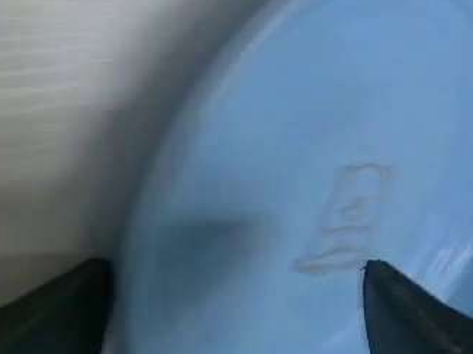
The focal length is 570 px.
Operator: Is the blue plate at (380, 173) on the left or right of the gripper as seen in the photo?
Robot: Looks like right.
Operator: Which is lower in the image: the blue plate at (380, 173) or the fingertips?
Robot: The fingertips are lower in the image.
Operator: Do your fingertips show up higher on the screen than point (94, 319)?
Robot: Yes.
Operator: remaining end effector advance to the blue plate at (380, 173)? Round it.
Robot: Something like 0.06 meters.
